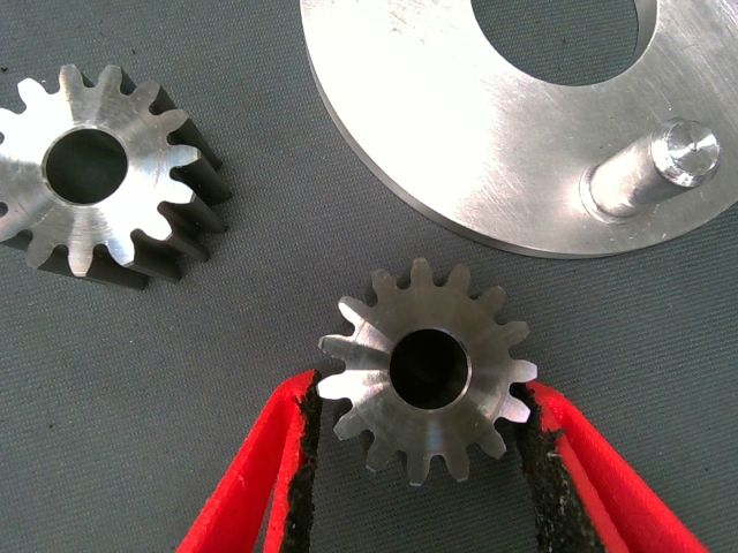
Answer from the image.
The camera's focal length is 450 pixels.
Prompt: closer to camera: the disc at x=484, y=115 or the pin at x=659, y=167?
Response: the pin

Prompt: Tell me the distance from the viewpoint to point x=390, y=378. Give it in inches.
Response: 3.4 in

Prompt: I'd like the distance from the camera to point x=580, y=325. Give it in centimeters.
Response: 11.1 cm

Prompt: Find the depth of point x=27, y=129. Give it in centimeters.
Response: 8.3 cm

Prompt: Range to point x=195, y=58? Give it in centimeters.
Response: 11.3 cm

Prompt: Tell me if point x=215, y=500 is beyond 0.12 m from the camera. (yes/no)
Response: no

